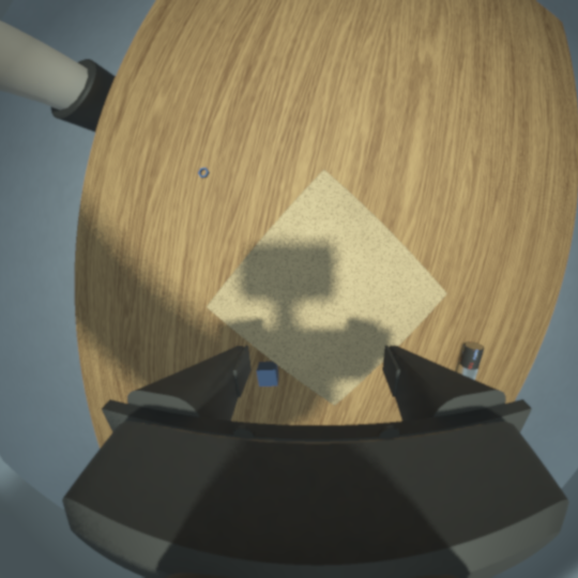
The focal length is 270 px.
need to line up on the cube at (268, 374), how much each way
Roughly is fine. Tell me briefly.
48 millimetres to the left and 96 millimetres down.

Quick one: lateral offset from the jaws to the battery? Roughly is fine. Tell me briefly.
Estimate: 179 millimetres to the right.

In this picture, how far from the camera is the cube at (268, 374)? Roughly is fine. Tell me briefly.
Somewhere near 267 millimetres.

Shift needed to aim at the box at (326, 291), excluding any forward motion? Roughly is fine. Reply in plain English.
Needs 8 millimetres to the right and 0 millimetres up to point at the box at (326, 291).

The battery relative to the end effector axis, up/down, as seen from the wrist camera? Roughly is fine. Tell me briefly.
Around 90 millimetres down, I think.

For the next grasp on the nut, shift left or shift right? Tell me briefly.
The nut? left.

If I wanted my jaws lined up with the point at (132, 167), how far would I slide sideways? Roughly is fine. Tell me briefly.
Best guess: 201 millimetres to the left.

